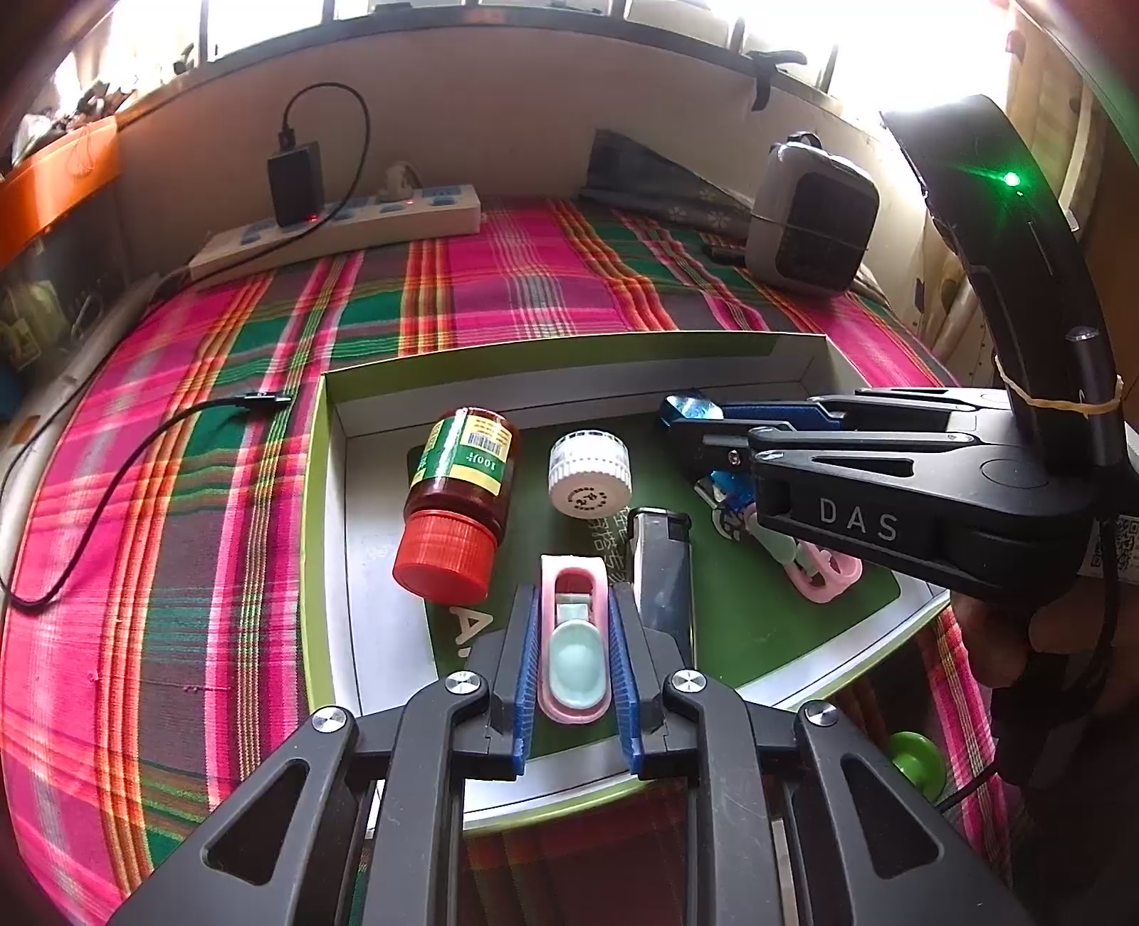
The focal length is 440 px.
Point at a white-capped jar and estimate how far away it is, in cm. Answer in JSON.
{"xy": [590, 473], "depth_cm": 13.5}
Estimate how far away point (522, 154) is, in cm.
34.1
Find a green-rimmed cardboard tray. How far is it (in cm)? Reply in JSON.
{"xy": [569, 350], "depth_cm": 16.4}
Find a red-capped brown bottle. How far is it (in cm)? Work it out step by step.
Position in the image: (455, 491)
Endpoints: (407, 496), (506, 515)
Span in the image = sqrt((506 - 407)^2 + (515 - 496)^2) = 101 px
Actual span ≈ 2.9 cm
Distance = focal length * actual span / span in the image = 440 * 2.9 / 101 = 12.6 cm
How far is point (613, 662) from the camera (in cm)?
9.7
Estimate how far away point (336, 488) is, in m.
0.137
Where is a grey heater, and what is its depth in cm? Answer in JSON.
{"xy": [812, 221], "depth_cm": 25.9}
